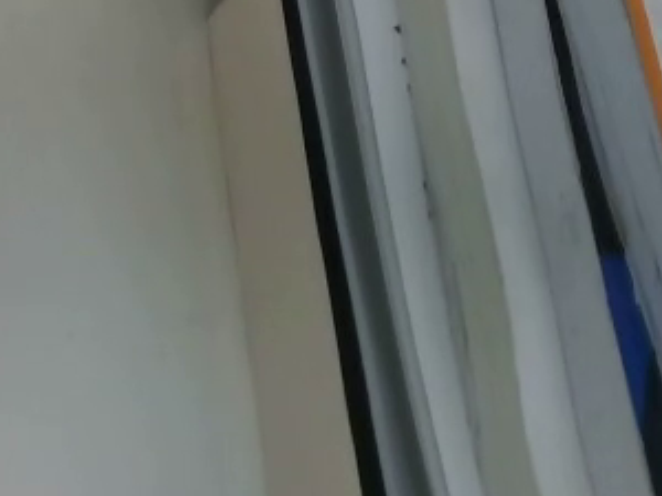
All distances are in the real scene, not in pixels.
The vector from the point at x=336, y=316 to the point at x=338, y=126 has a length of 4.8 cm.
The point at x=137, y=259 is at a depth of 34.4 cm.
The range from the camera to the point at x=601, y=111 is 31.0 cm.
